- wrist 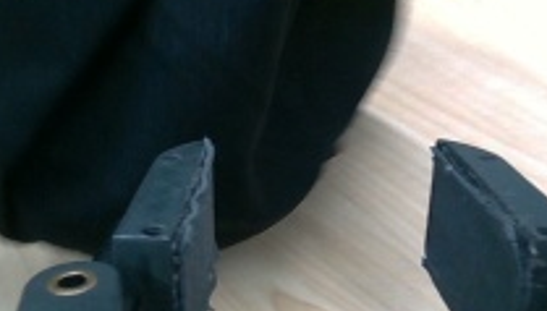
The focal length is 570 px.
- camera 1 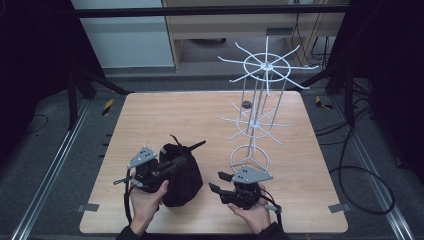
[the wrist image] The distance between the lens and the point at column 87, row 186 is 177 millimeters.
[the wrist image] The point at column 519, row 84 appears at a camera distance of 295 millimeters.
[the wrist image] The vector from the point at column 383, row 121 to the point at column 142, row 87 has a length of 155 millimeters.
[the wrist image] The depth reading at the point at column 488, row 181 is 88 millimeters.
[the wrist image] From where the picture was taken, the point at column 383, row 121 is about 289 millimeters away.
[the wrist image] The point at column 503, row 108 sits 283 millimeters from the camera.
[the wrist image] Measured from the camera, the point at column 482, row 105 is 287 millimeters away.
